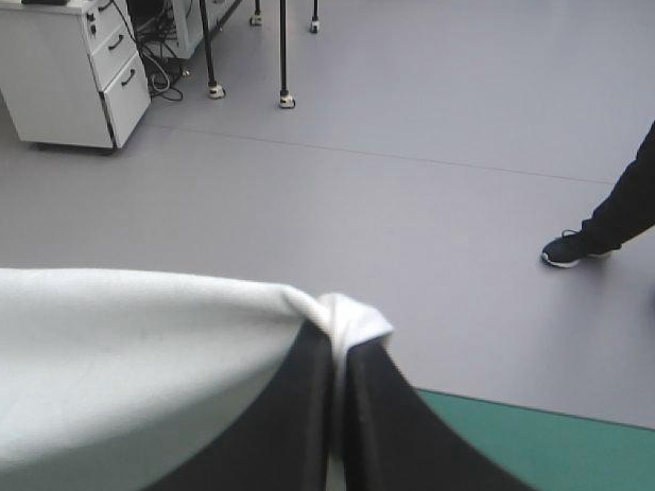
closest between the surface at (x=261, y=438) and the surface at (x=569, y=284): surface at (x=261, y=438)
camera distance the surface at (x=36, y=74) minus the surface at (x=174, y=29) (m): -0.5
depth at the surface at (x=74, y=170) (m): 1.8
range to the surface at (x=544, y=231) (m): 1.6
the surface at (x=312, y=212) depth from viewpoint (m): 1.6
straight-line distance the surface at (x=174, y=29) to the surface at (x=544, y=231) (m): 1.6
